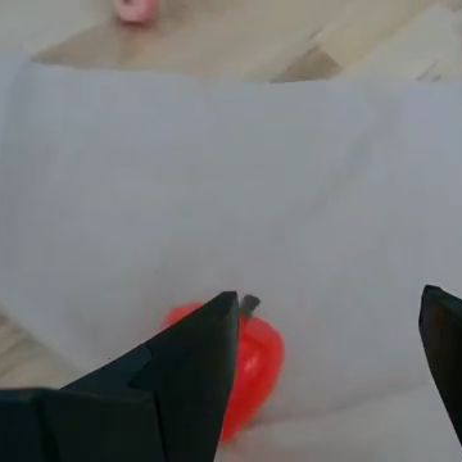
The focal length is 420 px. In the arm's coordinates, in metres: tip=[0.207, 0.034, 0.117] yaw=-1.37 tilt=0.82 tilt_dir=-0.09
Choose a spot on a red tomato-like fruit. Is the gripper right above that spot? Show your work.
Red tomato-like fruit: at (261, 354)
Going straight down, the gripper lands at: (255, 355)
Gap right in the picture ≈ 0.002 m
Gap up in the picture ≈ 0.001 m
Picture right, in the arm's axes = (cos(yaw), sin(yaw)) = (cos(-1.37), sin(-1.37)) = (0.199, -0.980)
Picture up, in the arm's axes = (-sin(yaw), cos(yaw)) = (0.980, 0.199)
Move = gap right × picture right + gap up × picture up = 0.002 × (0.199, -0.980) + 0.001 × (0.980, 0.199) = (0.001, -0.002) m
New position = tip + move = (0.207, 0.034) + (0.001, -0.002) = (0.208, 0.032) m
Length of the move = √(0.001² + (-0.002)²) = 0.002 m
Lined up (within 0.02 m)? 0.002 < 0.02, so yes
